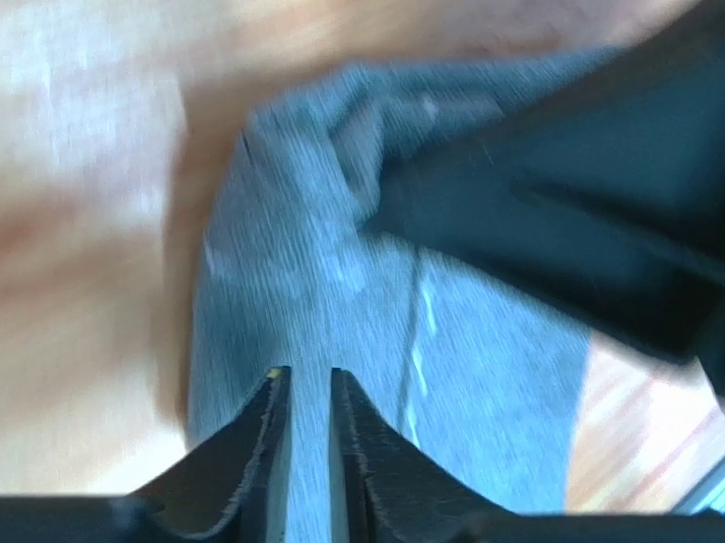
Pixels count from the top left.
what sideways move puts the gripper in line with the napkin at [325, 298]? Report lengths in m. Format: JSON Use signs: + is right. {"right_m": 0.003}
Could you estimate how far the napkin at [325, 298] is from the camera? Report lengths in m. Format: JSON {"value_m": 0.154}
